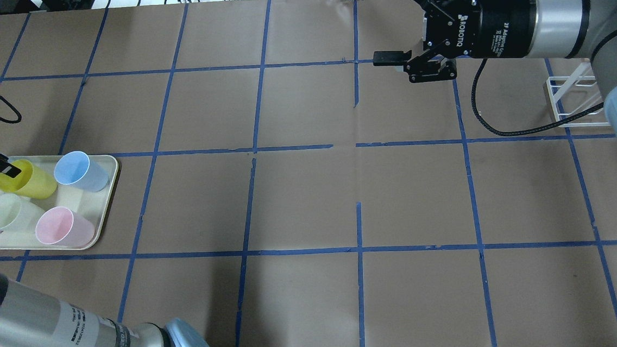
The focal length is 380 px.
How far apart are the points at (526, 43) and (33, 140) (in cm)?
111.3
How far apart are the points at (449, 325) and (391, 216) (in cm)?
23.2
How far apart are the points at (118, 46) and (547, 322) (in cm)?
122.9
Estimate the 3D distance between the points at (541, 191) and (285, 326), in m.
0.596
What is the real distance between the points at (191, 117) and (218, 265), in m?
0.377
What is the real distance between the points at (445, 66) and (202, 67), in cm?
74.1
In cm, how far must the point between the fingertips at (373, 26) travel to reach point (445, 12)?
8.6
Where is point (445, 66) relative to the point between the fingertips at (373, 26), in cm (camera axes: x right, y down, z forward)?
9.2, 4.2, 2.5
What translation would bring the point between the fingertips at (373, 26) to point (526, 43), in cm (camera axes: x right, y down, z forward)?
15.7, 3.5, -5.0
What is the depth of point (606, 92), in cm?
35.4
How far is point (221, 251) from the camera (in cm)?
80.0
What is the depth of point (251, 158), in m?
0.885
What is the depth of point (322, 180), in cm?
85.5
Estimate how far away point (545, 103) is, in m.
0.903
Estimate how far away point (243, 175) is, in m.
0.869
